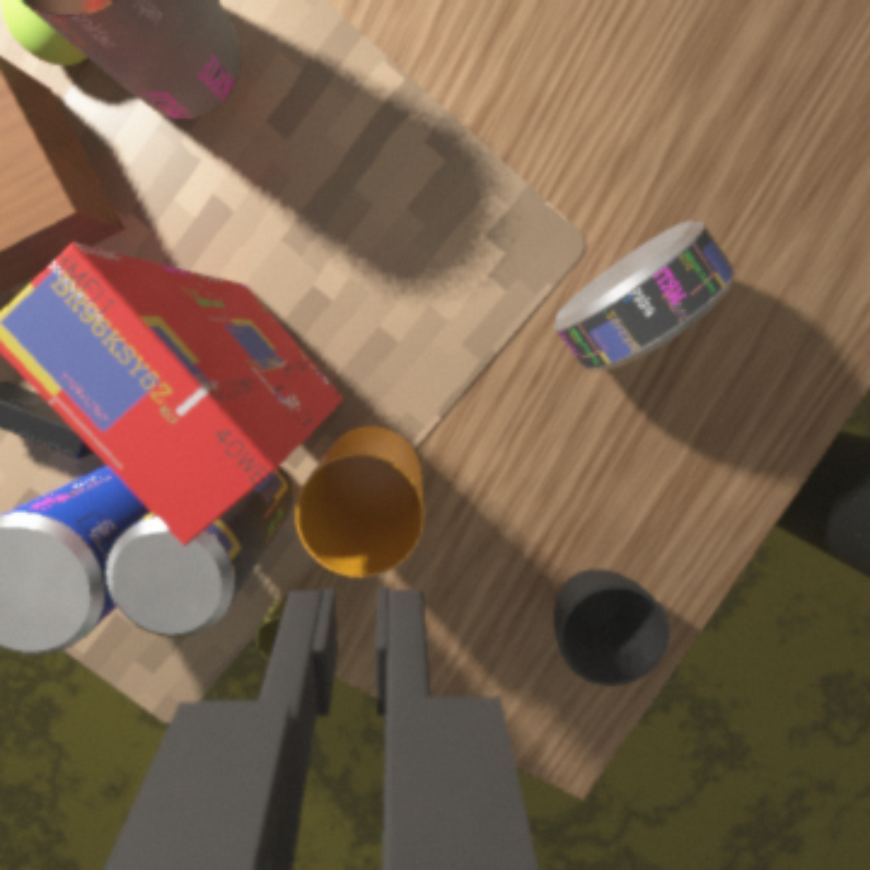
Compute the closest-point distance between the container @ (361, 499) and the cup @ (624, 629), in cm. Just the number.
10.0
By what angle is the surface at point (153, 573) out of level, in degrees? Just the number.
0
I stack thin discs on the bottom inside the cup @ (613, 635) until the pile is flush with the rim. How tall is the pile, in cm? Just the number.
4.5
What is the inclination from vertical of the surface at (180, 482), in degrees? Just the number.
90
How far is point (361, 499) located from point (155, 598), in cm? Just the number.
15.0
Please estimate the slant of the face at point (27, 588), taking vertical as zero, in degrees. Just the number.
90
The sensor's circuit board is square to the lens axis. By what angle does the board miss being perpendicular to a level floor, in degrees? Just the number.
79
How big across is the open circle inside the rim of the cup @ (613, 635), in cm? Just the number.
5.8
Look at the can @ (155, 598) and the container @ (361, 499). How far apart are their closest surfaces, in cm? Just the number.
1.7
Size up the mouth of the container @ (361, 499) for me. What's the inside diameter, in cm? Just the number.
6.1
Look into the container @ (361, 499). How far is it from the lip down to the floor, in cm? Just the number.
7.9
